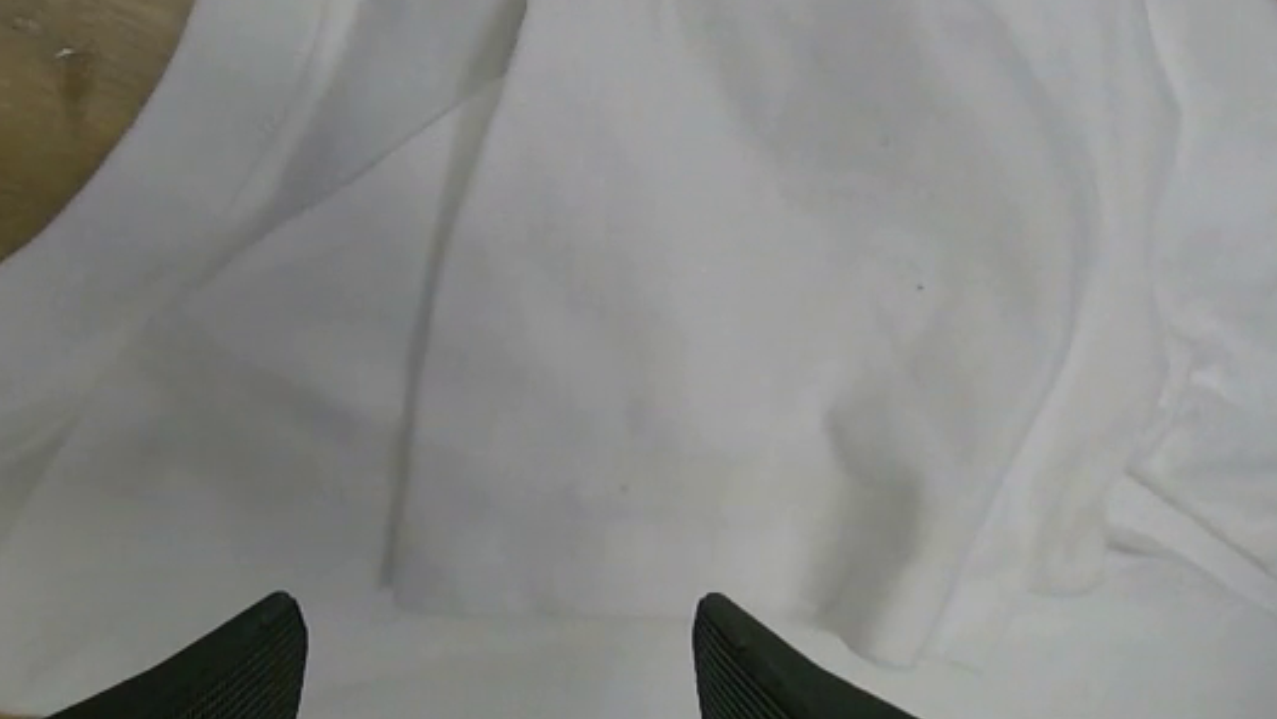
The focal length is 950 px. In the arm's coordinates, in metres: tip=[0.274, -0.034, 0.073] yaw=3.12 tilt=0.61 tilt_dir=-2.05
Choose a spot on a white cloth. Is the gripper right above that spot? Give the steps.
White cloth: at (843, 278)
Going straight down, the gripper lands at: (421, 499)
Offset right in the picture ≈ 0.098 m
Offset up in the picture ≈ 0.043 m
Picture right, in the arm's axes = (cos(yaw), sin(yaw)) = (cos(3.12), sin(3.12)) = (-1.000, 0.022)
Picture up, in the arm's axes = (-sin(yaw), cos(yaw)) = (-0.022, -1.000)
Move = offset right × picture right + offset up × picture up = 0.098 × (-1.000, 0.022) + 0.043 × (-0.022, -1.000) = (-0.099, -0.041) m
Target = tip + move = (0.274, -0.034) + (-0.099, -0.041) = (0.175, -0.075) m
Length of the move = √((-0.099)² + (-0.041)²) = 0.107 m
Lined up (within 0.02 m)? 0.107 ≥ 0.02, so no
